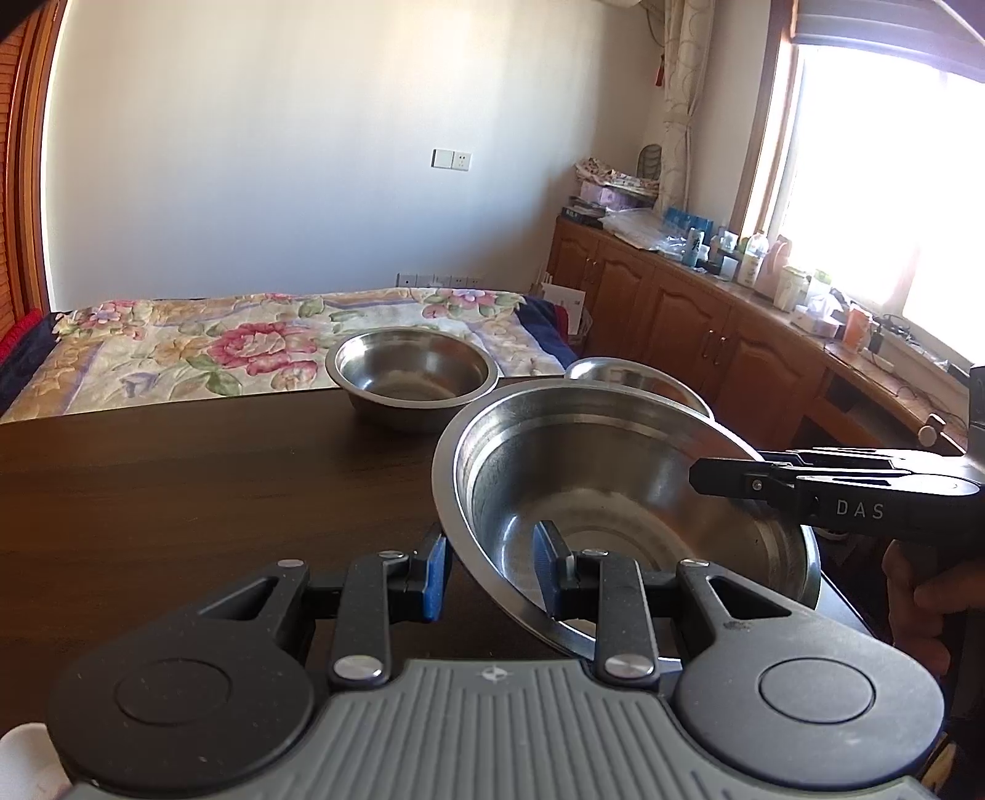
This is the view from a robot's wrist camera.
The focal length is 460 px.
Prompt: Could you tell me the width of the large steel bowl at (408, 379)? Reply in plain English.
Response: 0.116 metres wide.

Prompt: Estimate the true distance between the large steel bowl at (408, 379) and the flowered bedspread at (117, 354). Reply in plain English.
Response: It comes to 0.886 metres.

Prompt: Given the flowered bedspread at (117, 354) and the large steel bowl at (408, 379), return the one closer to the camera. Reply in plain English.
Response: Pretty sure it's the large steel bowl.

